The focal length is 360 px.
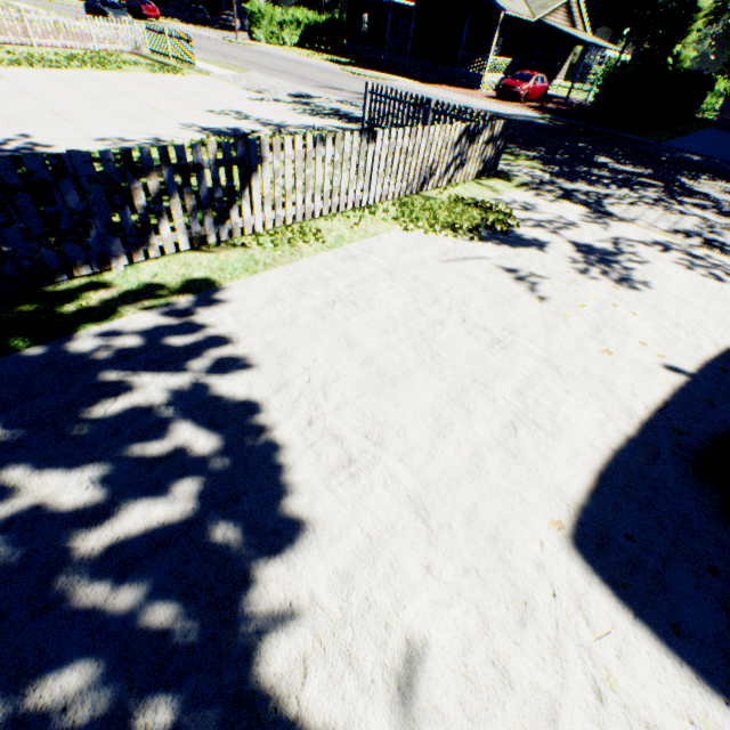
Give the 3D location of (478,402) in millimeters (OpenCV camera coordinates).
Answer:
(1122, 367, 3609)

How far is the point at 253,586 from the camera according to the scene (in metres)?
2.22

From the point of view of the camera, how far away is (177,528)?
2.41 metres

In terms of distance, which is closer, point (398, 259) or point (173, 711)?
point (173, 711)

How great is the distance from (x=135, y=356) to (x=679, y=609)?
4729mm

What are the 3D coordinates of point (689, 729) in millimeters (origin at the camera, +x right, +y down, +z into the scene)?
(1765, 1982, 1985)

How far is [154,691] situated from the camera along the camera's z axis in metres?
1.83

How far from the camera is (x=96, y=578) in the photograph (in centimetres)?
215

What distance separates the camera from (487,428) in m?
3.38

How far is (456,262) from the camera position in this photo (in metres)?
5.82

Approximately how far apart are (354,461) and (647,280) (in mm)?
6340

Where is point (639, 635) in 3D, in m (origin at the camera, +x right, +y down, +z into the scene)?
(1.72, 1.70, 2.29)

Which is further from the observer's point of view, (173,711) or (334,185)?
(334,185)

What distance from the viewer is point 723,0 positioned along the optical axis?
5881 cm

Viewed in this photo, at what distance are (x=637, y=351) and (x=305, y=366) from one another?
13.6 feet

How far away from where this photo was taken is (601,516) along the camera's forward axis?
286 centimetres

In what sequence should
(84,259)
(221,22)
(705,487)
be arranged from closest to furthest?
(705,487), (84,259), (221,22)

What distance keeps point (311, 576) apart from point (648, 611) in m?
2.21

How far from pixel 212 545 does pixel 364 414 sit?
154cm

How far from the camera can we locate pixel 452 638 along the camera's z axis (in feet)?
7.07

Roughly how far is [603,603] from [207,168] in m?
5.81

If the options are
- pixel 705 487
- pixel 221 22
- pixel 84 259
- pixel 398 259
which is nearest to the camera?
pixel 705 487

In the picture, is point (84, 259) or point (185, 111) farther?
point (185, 111)
